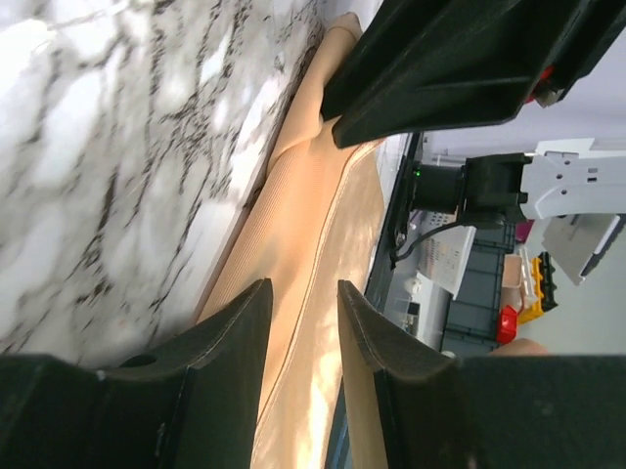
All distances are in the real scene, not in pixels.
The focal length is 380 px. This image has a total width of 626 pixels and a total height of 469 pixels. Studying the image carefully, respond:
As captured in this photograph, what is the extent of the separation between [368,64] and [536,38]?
6.2 cm

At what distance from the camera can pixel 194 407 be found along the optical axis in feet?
0.199

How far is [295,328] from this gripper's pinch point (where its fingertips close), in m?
0.034

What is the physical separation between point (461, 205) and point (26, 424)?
500 millimetres

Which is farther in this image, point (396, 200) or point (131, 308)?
point (396, 200)

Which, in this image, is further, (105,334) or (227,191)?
(227,191)

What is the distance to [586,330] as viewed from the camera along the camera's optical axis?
246.1cm

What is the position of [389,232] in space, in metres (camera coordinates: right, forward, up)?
(0.089, 0.458, 0.008)

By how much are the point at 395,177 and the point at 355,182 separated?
0.686 feet

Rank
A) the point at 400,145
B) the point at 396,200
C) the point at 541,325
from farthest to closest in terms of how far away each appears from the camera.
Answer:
the point at 541,325 → the point at 396,200 → the point at 400,145

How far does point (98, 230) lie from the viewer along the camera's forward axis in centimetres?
7.9

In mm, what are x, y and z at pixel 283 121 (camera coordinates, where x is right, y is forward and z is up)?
(-13, 150, 46)

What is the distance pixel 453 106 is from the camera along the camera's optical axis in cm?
16.9

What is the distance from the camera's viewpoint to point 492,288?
2411 millimetres

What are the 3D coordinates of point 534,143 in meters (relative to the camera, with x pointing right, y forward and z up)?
(0.465, 0.806, 0.204)

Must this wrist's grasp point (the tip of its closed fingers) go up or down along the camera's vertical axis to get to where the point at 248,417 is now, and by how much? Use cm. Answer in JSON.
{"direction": "down", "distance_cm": 3.1}

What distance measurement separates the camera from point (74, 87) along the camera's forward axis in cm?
6.9

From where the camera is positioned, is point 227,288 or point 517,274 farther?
point 517,274

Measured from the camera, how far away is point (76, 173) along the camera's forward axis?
7.2cm

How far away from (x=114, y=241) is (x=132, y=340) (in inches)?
1.04

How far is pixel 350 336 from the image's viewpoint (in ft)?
0.316

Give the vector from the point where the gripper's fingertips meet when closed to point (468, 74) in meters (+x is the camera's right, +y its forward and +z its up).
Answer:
(0.067, 0.001, 0.084)

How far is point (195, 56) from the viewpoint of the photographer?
9.7 cm

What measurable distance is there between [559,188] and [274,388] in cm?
38.6

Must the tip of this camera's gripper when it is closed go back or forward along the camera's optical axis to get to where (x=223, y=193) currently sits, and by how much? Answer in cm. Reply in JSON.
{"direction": "back", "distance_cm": 2.9}

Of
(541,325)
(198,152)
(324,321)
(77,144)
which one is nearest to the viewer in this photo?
(77,144)

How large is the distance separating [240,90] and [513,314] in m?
2.475
